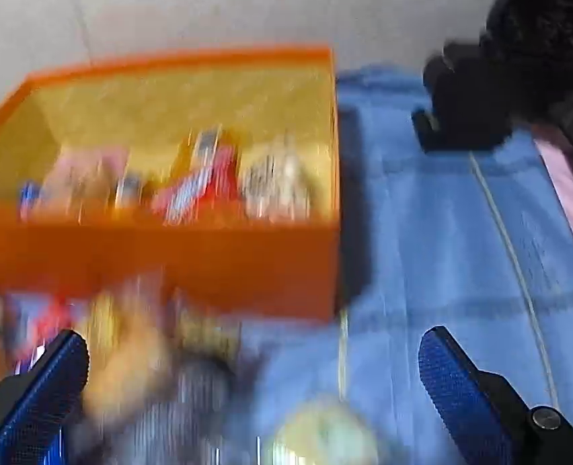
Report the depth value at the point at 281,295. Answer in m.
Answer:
0.261
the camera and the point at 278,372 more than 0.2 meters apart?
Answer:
yes
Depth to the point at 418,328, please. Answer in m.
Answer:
0.284
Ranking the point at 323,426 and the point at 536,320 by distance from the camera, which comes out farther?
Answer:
point at 536,320
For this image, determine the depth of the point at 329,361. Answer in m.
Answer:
0.274
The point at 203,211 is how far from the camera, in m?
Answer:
0.302
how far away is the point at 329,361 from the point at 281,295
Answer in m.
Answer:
0.060
